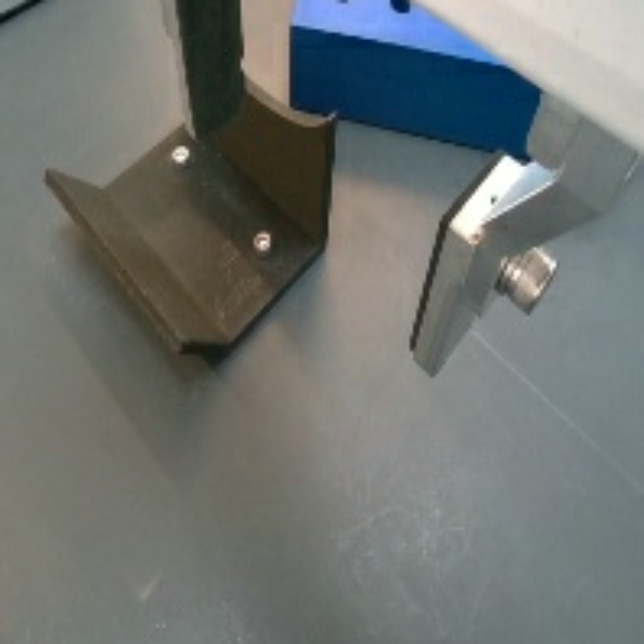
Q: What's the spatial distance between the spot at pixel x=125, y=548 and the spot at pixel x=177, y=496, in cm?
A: I get 2.8 cm.
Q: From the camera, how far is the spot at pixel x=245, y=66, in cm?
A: It's 37.4 cm away.
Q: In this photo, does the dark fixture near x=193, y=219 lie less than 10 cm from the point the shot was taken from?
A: no
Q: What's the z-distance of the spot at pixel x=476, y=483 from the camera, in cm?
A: Roughly 25.1 cm.
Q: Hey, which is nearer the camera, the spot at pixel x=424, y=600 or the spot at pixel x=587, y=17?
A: The spot at pixel x=587, y=17 sits closer.
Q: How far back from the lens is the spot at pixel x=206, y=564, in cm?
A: I'd estimate 22.6 cm.
